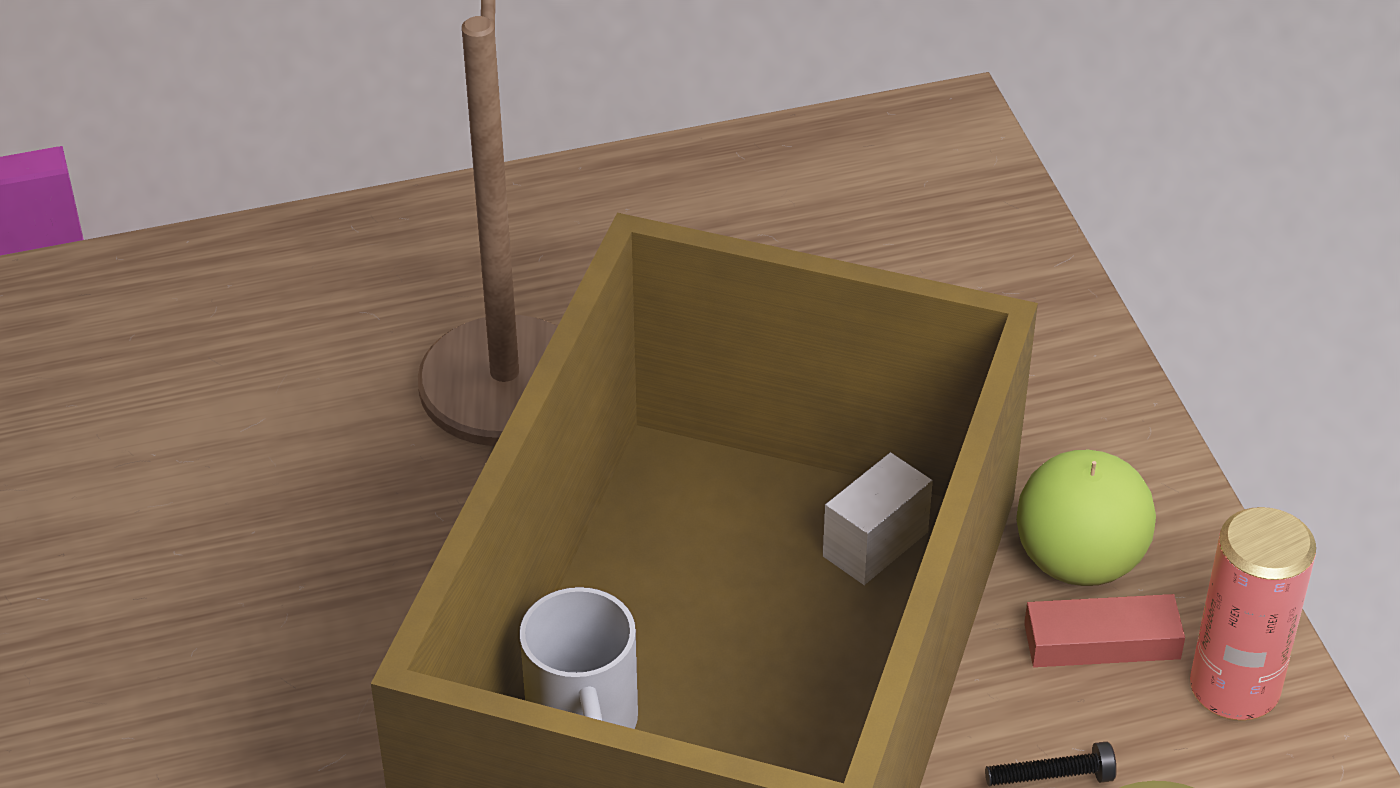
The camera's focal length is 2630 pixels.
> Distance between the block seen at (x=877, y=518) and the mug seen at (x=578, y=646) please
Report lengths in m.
About 0.20 m.
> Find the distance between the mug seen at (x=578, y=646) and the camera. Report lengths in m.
Approximately 1.54 m.
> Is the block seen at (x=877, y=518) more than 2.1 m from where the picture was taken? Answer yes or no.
no
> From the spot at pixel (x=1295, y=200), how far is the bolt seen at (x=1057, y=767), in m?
I'd say 1.68 m.
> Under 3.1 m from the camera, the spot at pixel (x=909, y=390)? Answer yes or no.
yes
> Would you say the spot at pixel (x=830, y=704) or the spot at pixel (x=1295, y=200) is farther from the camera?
The farther one is the spot at pixel (x=1295, y=200).
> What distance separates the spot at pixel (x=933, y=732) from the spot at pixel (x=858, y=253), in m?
The distance is about 0.43 m.
